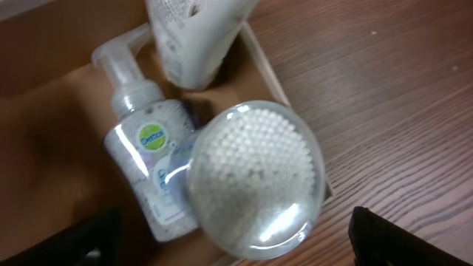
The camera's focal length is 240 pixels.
Find: distance between gripper tips and the box at pixel (63, 181). A rough figure will do.

roughly 20 cm

